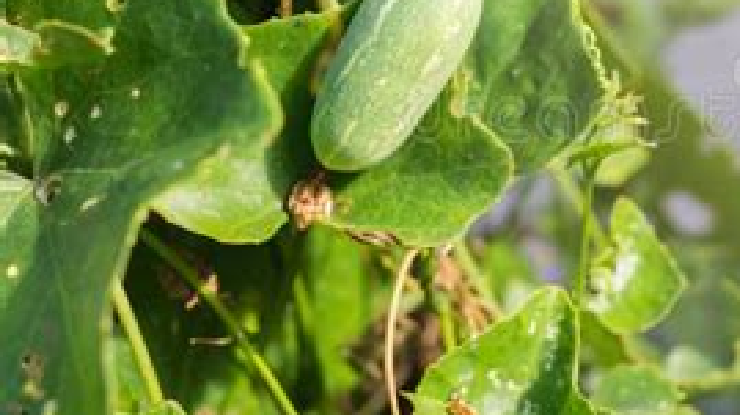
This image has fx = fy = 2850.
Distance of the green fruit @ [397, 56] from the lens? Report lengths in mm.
Roughly 580 millimetres
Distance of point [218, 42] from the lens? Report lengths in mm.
Roughly 537 millimetres
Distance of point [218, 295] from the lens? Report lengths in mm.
Roughly 650 millimetres
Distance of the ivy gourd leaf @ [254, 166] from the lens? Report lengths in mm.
Roughly 583 millimetres
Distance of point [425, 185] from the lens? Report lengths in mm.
Roughly 596 millimetres
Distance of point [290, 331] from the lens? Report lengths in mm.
Roughly 688 millimetres
